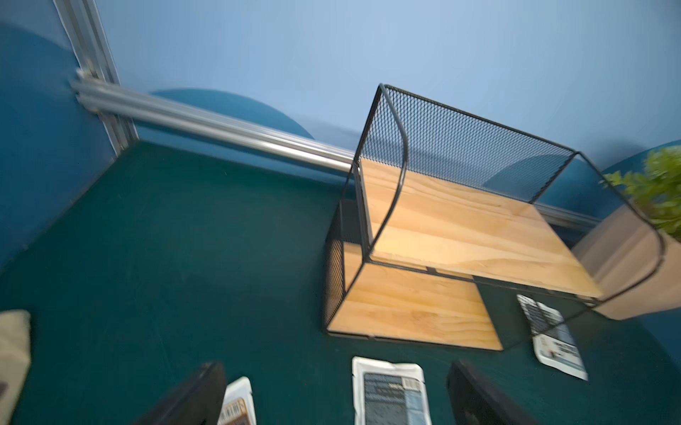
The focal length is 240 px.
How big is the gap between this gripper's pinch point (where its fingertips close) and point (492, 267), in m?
0.205

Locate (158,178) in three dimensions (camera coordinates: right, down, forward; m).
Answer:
(-0.306, -0.078, 0.408)

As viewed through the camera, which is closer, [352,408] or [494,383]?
[352,408]

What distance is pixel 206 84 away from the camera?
41.6cm

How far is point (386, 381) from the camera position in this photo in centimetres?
29.5

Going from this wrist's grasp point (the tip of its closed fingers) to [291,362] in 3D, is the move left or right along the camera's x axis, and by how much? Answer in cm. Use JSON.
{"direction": "left", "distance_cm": 5.4}

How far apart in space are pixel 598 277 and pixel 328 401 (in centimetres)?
57.2

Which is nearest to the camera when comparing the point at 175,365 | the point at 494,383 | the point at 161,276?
the point at 175,365

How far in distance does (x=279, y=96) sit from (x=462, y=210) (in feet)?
1.178

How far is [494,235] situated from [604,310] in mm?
446

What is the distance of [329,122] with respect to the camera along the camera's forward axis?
1.523ft

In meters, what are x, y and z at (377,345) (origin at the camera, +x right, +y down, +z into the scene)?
(0.056, 0.151, 0.325)

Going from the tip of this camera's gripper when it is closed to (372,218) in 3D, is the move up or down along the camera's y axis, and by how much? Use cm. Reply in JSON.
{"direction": "up", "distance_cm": 5.7}

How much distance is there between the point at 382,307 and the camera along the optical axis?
1.138ft

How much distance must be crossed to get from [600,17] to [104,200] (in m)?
0.805

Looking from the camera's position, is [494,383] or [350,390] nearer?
[350,390]

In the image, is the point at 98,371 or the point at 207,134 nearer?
the point at 98,371

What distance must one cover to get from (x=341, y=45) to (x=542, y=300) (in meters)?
0.570

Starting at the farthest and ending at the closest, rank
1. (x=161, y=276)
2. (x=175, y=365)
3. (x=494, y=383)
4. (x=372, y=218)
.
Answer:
(x=494, y=383)
(x=161, y=276)
(x=175, y=365)
(x=372, y=218)

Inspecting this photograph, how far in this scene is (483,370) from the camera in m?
0.343

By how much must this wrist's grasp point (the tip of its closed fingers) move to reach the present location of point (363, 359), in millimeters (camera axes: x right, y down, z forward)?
(34, 108, 210)

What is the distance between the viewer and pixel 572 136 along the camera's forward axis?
49.8 cm

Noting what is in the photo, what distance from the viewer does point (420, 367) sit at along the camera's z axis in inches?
12.63

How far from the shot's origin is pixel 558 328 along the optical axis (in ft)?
1.360

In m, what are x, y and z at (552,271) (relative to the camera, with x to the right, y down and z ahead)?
(0.228, 0.044, 0.251)

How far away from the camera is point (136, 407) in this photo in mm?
229

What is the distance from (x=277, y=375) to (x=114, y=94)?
0.463 meters
